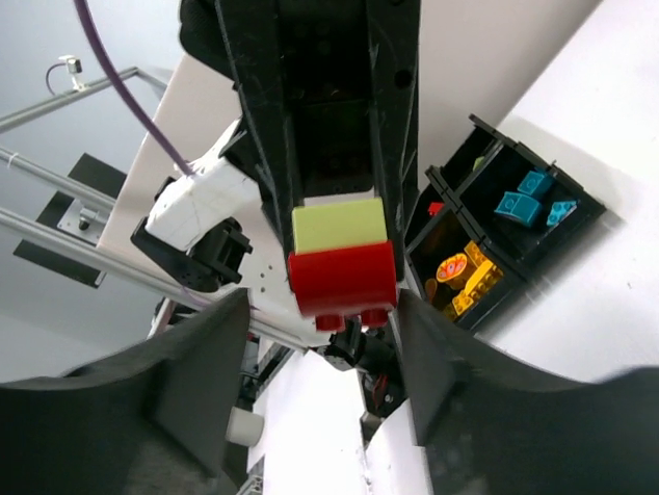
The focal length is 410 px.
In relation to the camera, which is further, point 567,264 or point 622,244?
point 567,264

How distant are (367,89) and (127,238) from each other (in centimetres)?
82.0

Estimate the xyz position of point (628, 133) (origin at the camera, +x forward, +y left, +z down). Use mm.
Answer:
(496, -375, -143)

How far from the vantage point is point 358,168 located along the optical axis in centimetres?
21.3

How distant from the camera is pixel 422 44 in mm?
730

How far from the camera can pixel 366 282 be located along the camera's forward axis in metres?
0.126

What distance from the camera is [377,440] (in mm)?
640

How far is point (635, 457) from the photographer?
0.034m

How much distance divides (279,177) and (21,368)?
3095 millimetres

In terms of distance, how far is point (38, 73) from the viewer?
72.06 inches

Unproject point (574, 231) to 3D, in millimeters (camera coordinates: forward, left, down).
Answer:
(468, -287, -19)

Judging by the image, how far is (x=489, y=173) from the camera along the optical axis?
0.598 metres

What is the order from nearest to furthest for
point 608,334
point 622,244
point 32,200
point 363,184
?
point 363,184 → point 608,334 → point 622,244 → point 32,200

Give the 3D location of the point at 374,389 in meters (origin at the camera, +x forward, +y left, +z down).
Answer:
(0.699, -0.078, 0.243)

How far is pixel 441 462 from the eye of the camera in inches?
3.30

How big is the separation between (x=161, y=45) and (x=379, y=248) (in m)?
2.145

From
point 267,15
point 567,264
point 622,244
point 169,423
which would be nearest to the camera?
point 169,423

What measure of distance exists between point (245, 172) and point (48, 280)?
272.6 cm

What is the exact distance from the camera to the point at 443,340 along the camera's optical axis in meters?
0.093

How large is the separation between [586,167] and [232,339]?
0.565 metres

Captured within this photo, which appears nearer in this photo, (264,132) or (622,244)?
(264,132)

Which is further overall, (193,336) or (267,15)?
(267,15)

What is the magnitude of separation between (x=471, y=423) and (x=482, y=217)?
580 mm
